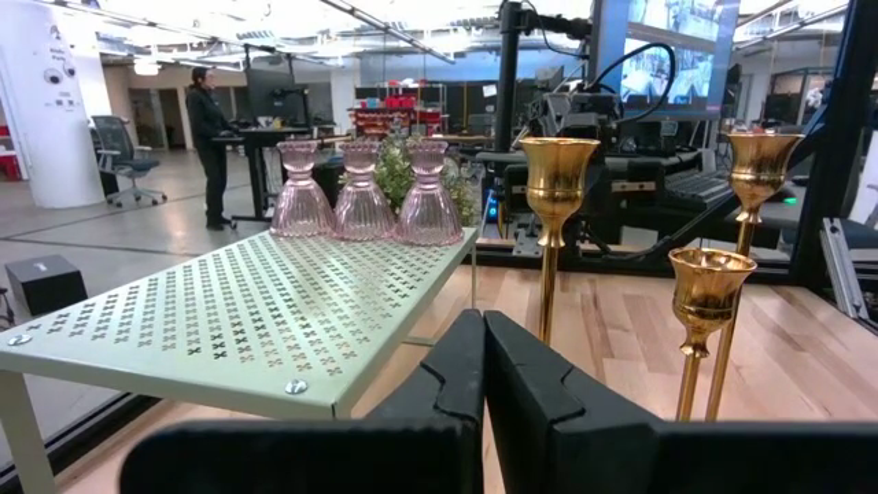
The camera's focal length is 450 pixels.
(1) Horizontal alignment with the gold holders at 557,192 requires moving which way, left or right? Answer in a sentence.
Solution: From the hand's current position, the gold holders at 557,192 is to the right.
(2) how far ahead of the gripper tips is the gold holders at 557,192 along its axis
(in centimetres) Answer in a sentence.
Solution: Along the tool axis, the gold holders at 557,192 sits beyond the tool tip by 8.4 cm.
